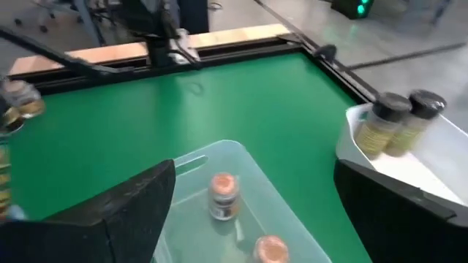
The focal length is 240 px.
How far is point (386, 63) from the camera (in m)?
2.310
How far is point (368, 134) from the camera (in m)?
0.357
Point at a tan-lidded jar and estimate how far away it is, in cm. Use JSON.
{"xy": [270, 252], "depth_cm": 22.9}
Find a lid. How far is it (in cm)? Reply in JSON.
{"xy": [429, 103], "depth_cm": 32.1}
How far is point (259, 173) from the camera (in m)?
0.278
